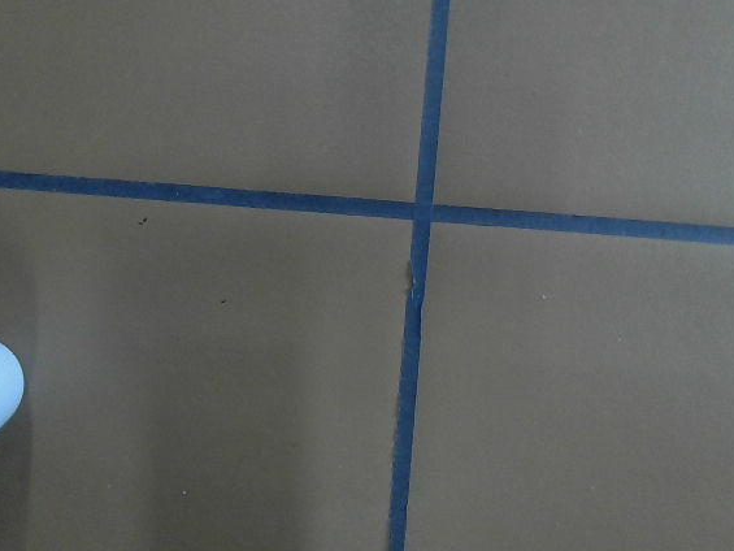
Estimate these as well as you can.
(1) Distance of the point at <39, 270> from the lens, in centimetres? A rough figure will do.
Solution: 34 cm
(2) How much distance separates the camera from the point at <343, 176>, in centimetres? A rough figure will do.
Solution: 34 cm
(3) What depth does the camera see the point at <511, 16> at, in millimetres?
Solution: 341 mm
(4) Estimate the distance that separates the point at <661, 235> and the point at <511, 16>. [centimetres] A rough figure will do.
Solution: 15 cm
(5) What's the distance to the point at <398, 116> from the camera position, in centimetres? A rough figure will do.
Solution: 34 cm
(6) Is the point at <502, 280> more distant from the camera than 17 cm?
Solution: Yes
